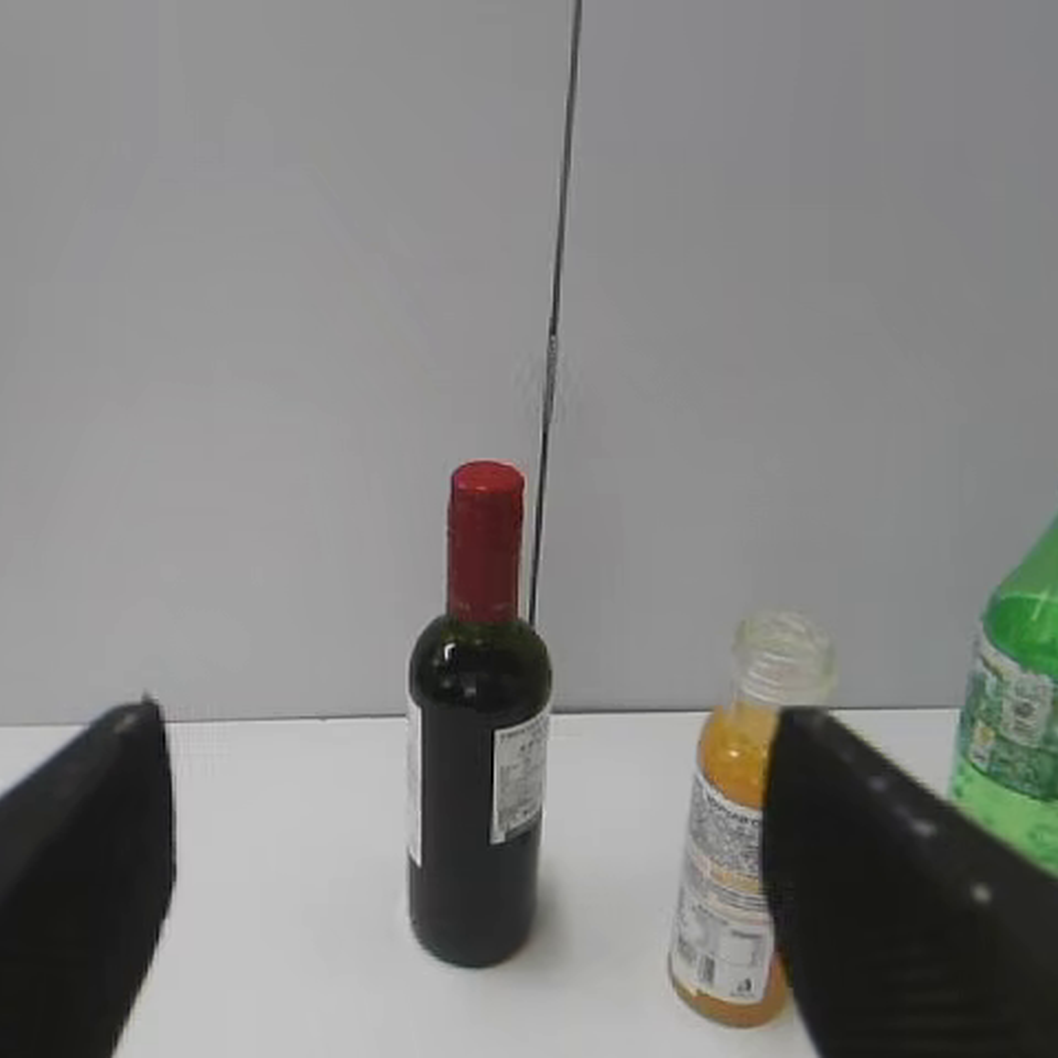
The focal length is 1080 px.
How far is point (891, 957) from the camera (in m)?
0.09
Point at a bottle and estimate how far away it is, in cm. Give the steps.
Position in the image: (477, 715)
Opposite edges: (408, 711), (547, 718)
Size in pixels = √((547 − 408)² + (718 − 711)²) = 139 px
True size ≈ 5.8 cm
Depth = focal length × true size / size in pixels = 1080 × 5.8 / 139 = 45.1 cm
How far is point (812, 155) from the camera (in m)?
0.53
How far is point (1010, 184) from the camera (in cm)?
54.0
